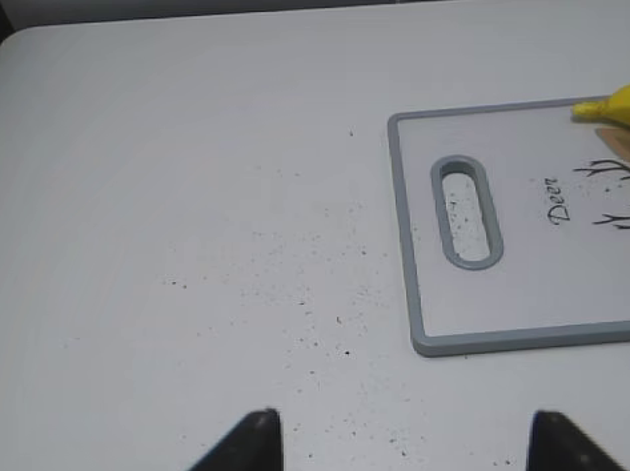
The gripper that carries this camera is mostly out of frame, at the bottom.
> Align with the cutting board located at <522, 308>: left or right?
right
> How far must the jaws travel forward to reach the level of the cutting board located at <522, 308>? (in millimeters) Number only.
270
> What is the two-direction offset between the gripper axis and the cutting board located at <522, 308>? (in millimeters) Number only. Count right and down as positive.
76, 80
